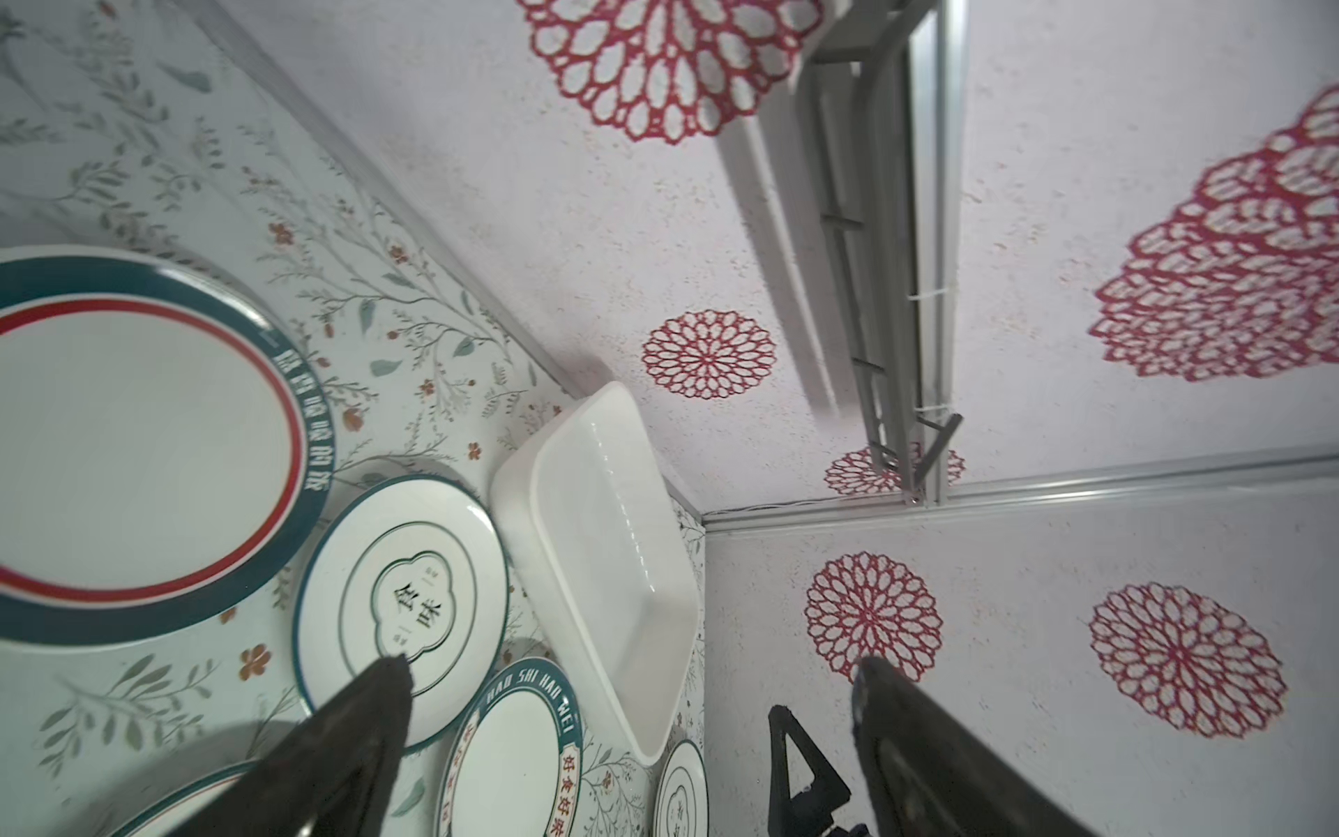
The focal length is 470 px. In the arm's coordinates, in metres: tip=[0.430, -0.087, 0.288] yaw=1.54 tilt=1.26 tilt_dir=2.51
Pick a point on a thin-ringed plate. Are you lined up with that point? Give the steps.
Thin-ringed plate: pixel (406, 570)
Where the gripper would land if lowered vertically: (117, 663)
Offset right in the image ≈ 0.138 m
Offset up in the image ≈ 0.057 m
Image right, in the arm's axes = (cos(yaw), sin(yaw)) = (cos(1.54), sin(1.54)) = (0.031, 1.000)
Image up, in the arm's axes = (-sin(yaw), cos(yaw)) = (-1.000, 0.031)
Move = offset right · image right + offset up · image up = 0.138 · (0.031, 1.000) + 0.057 · (-1.000, 0.031) = (-0.053, 0.140) m
New position = tip + move = (0.430, -0.087) + (-0.053, 0.140) = (0.377, 0.053) m
Distance to move = √((-0.053)² + 0.140²) = 0.150 m
Lined up (within 0.02 m)? 0.150 ≥ 0.02, so no
